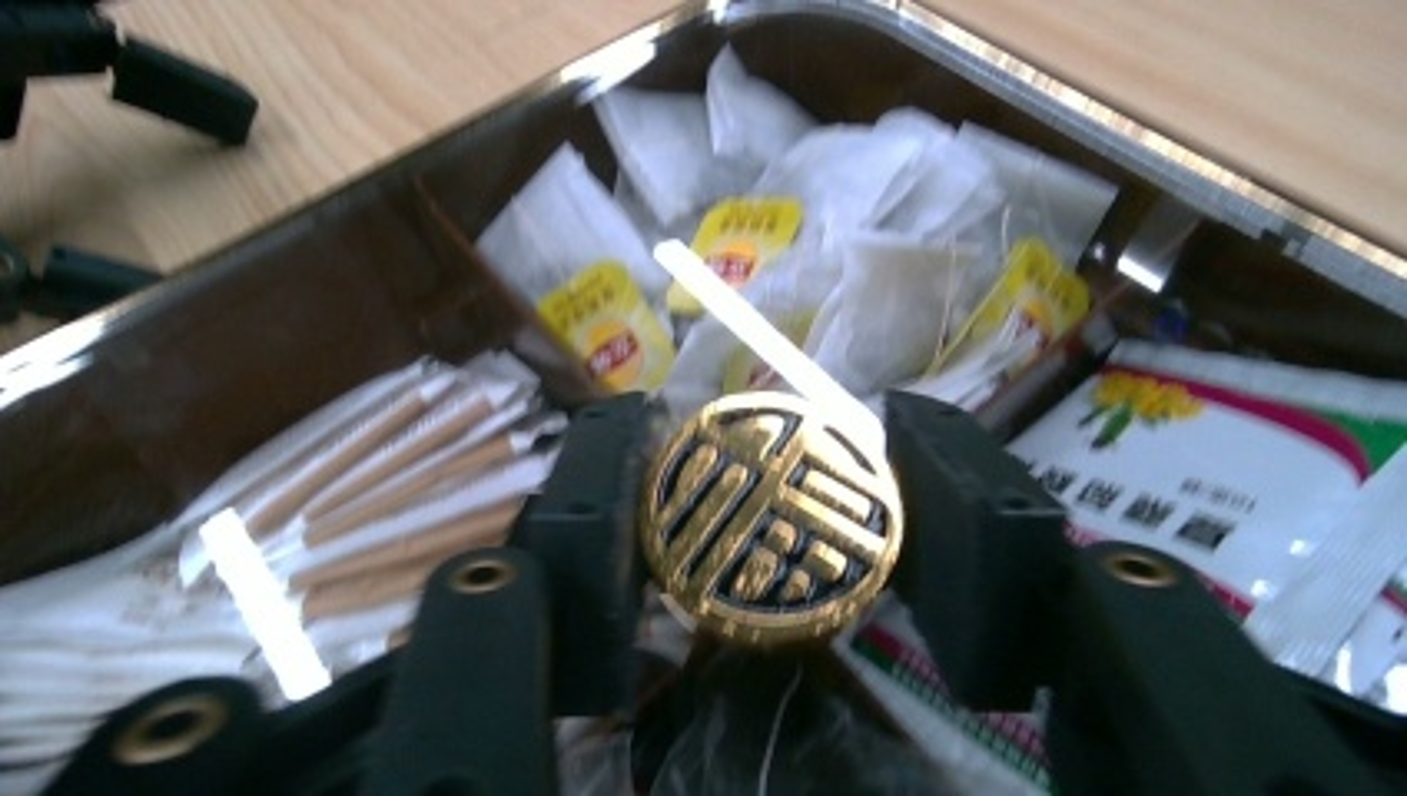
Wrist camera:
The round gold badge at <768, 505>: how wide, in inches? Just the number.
1.2
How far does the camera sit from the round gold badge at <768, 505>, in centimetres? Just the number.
8.8
